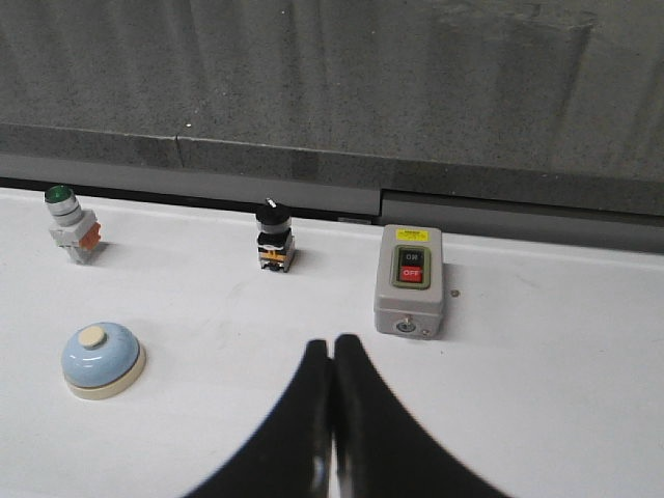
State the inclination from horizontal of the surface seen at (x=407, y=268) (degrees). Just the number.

4

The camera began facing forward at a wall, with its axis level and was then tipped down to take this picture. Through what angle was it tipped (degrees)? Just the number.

41

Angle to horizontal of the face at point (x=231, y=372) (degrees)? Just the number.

0

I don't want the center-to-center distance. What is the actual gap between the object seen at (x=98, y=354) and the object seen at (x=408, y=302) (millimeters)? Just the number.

197

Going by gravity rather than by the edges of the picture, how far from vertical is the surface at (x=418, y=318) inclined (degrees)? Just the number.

1

